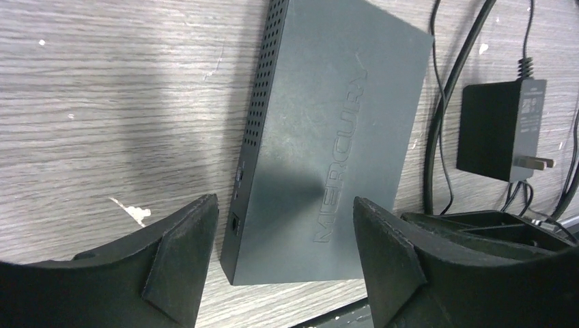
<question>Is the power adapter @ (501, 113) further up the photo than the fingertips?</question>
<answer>yes</answer>
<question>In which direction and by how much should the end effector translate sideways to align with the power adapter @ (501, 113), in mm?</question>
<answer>157mm to the right</answer>
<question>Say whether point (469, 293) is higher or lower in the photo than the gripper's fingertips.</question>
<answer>lower</answer>
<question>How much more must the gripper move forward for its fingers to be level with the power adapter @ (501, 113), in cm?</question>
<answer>8.4cm</answer>
